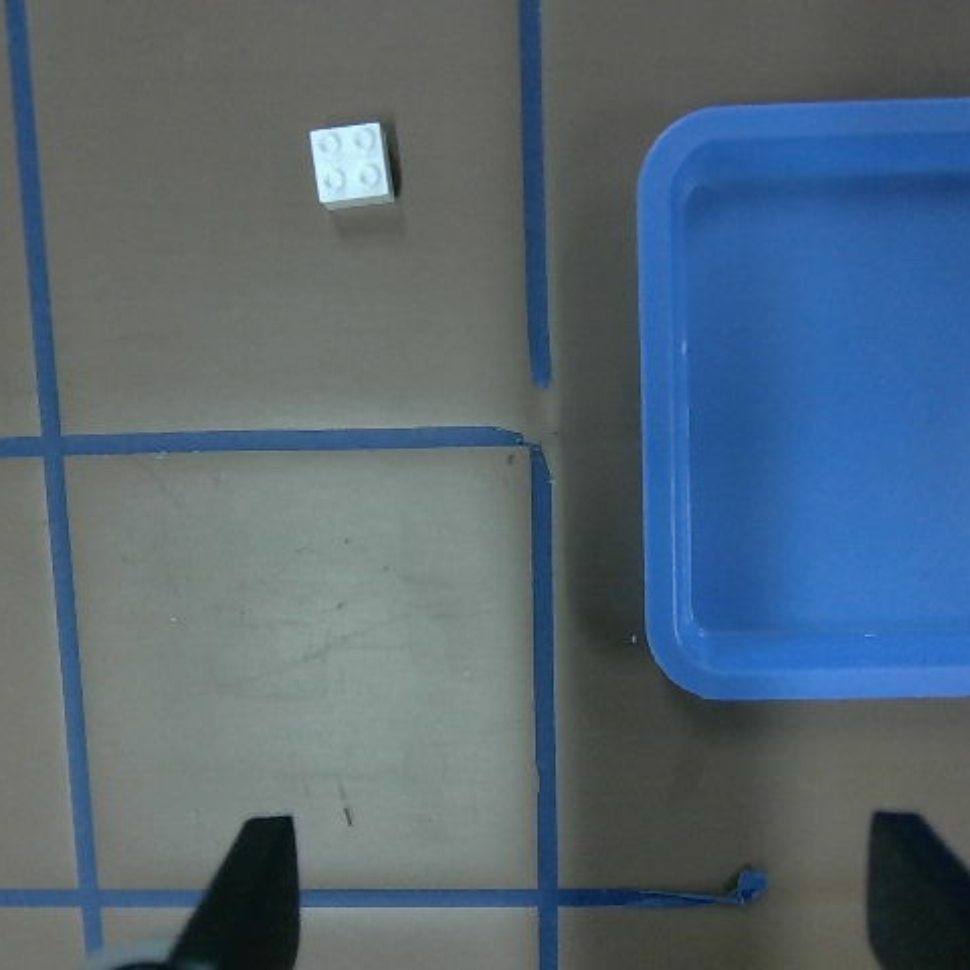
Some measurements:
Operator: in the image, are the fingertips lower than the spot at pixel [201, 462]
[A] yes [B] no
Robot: A
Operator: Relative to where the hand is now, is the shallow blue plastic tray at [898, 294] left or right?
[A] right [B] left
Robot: A
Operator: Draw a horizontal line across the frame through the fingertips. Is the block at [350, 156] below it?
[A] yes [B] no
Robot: B
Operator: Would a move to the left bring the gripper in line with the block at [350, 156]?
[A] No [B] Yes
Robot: B
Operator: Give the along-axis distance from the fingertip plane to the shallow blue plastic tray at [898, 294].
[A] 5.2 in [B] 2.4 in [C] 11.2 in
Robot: C
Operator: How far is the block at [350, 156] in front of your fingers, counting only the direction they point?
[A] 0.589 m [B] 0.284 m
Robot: B
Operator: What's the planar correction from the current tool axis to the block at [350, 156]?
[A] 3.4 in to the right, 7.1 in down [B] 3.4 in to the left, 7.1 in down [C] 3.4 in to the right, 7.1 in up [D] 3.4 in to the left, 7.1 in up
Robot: D
